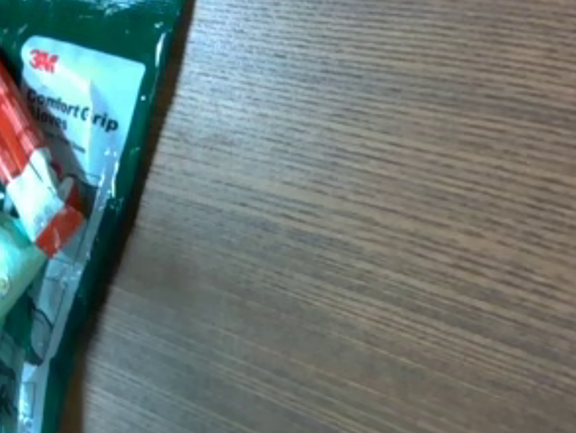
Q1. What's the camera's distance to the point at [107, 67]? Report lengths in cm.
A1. Looks like 24.9cm.

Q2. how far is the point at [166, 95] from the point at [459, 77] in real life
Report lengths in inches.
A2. Just about 4.3in.

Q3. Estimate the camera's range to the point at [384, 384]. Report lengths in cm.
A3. 22.4cm or so.

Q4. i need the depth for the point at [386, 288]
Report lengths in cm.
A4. I'd estimate 22.3cm.

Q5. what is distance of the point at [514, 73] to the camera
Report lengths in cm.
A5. Estimated at 20.8cm.

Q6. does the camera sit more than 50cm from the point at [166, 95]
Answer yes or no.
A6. no

